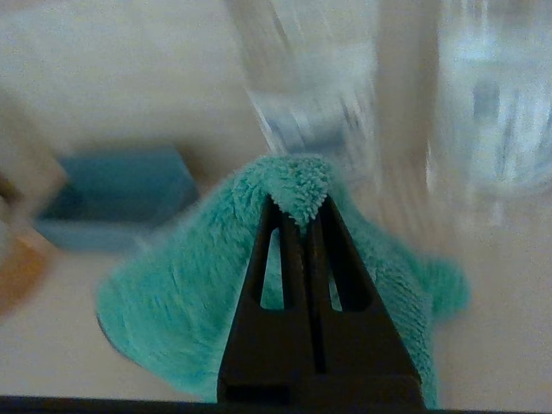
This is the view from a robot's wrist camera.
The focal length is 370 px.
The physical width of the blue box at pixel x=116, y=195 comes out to 67 millimetres.
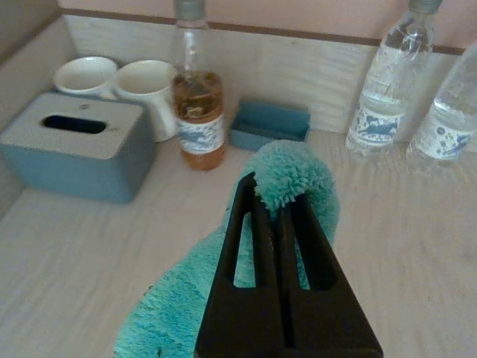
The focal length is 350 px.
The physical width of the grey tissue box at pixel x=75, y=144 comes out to 136 millimetres.
